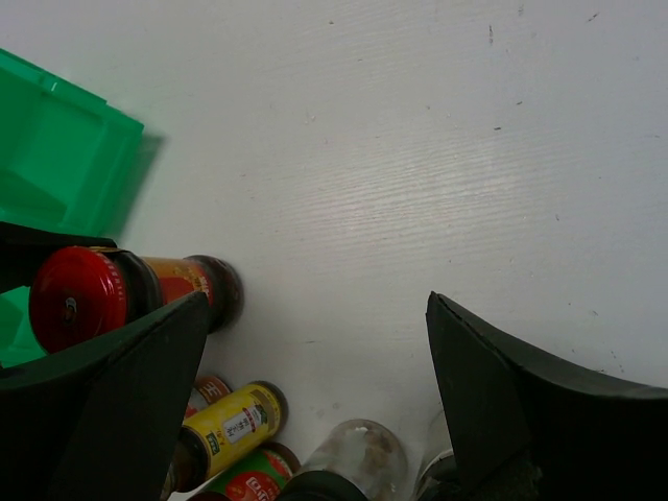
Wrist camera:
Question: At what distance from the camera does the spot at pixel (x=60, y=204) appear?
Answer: 40.1cm

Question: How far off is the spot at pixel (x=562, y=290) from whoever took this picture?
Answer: 26.8cm

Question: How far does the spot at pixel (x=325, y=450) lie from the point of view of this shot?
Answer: 25.7cm

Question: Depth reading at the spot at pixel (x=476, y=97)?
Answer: 29.1cm

